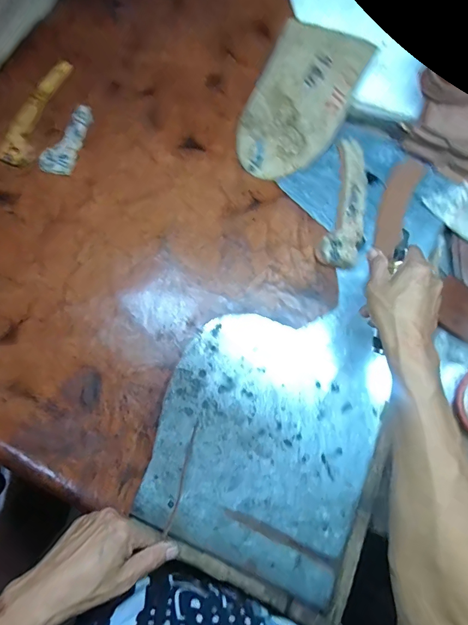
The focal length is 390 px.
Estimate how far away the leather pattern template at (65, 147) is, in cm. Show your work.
Endpoints: (90, 108), (42, 171)
Physical size ~ 12.5 cm
Apparent size = sqrt((90 - 42)**2 + (171 - 108)**2) = 79 px
Depth = focal length * physical size / apparent size = 390 * 12.5 / 79 = 61.7 cm
